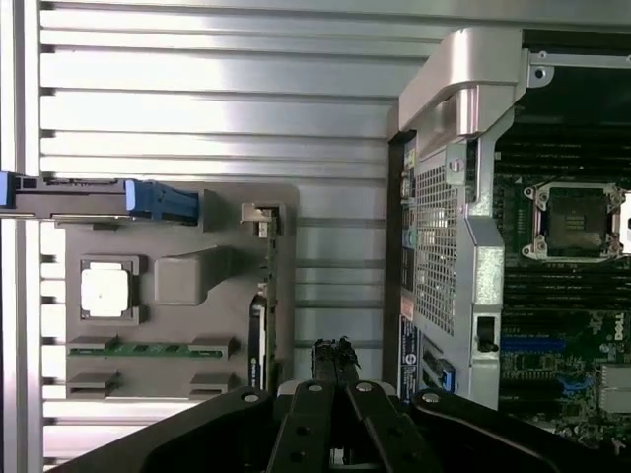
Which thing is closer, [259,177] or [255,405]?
[255,405]

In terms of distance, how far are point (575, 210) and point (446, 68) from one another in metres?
0.234

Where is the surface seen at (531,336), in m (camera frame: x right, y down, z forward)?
(0.207, 0.091, 0.367)

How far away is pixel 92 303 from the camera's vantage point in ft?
1.155

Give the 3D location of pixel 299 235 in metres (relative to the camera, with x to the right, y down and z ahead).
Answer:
(-0.015, -0.006, 0.379)

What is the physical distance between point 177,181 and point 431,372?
288 mm

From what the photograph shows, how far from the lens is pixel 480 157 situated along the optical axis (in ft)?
0.741

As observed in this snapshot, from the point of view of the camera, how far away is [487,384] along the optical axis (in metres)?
0.215

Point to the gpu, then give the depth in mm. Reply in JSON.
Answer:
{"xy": [258, 334], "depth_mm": 298}

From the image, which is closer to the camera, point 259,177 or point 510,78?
point 510,78

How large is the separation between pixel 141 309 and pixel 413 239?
25.7cm

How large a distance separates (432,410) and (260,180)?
30.7 cm

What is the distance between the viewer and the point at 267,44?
0.371m

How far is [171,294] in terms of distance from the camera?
23.1 cm

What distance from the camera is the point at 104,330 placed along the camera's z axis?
36.7cm

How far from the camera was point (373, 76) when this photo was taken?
37.5cm

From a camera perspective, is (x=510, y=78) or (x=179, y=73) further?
(x=179, y=73)

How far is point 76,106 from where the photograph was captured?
0.369 meters
